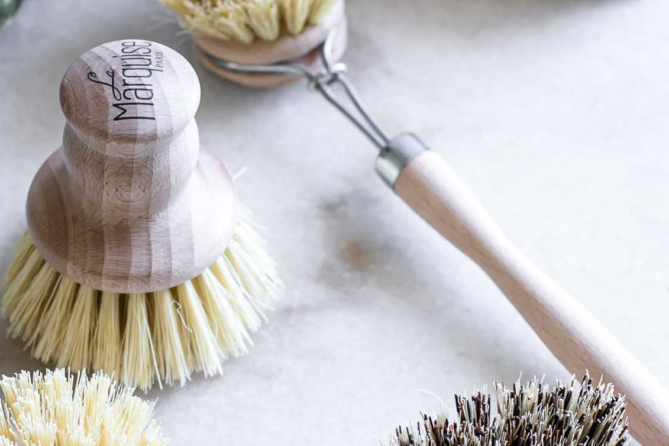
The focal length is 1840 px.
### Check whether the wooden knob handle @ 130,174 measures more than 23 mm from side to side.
Yes

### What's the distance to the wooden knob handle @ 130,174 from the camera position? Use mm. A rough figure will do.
369

